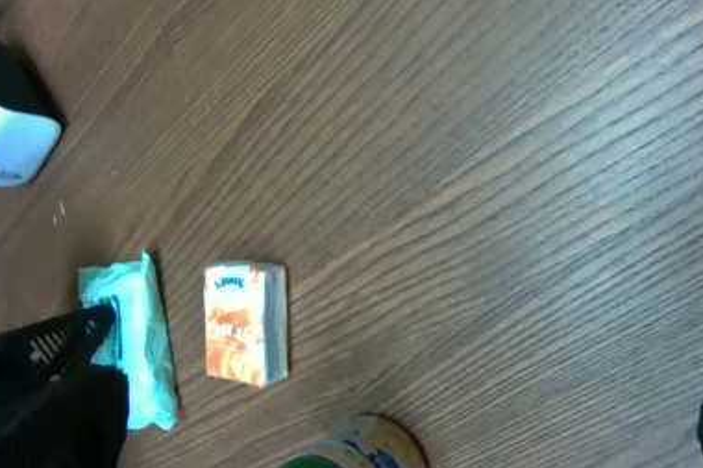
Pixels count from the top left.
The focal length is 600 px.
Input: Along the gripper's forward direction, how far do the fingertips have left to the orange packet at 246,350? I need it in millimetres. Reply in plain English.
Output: The fingertips would draw level with the orange packet at 246,350 after a forward move of 229mm.
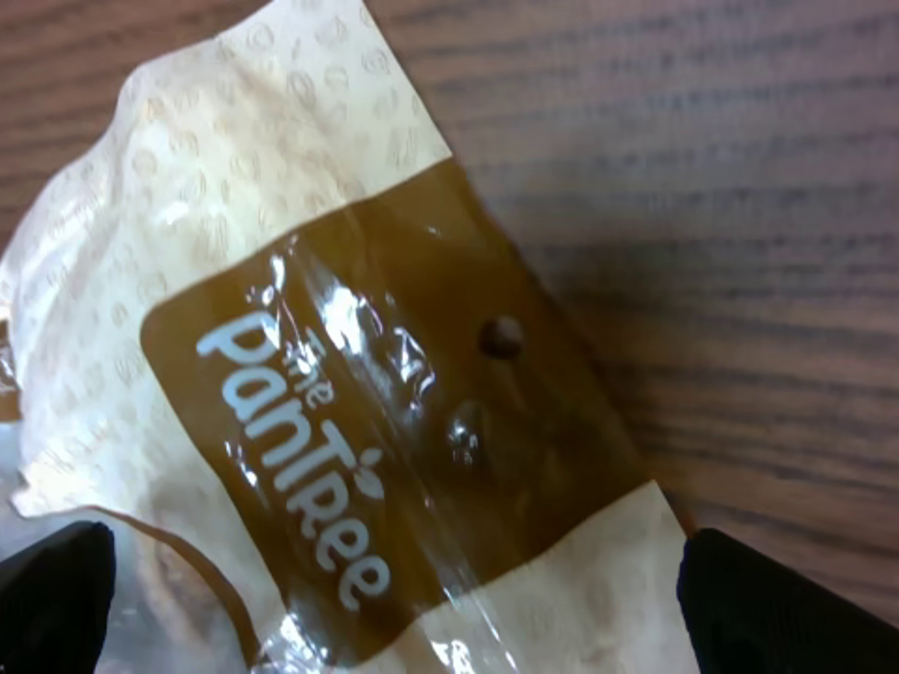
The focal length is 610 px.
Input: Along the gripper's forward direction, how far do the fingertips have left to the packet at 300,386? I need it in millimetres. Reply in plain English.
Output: The fingertips would draw level with the packet at 300,386 after a forward move of 24mm.
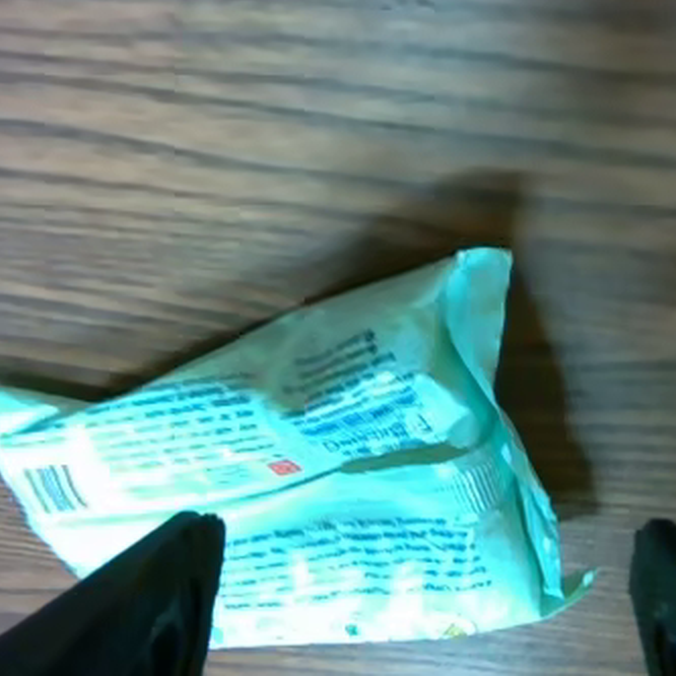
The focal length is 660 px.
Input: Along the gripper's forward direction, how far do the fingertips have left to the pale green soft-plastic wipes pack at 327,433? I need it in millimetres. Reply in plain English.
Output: The fingertips would draw level with the pale green soft-plastic wipes pack at 327,433 after a forward move of 25mm.
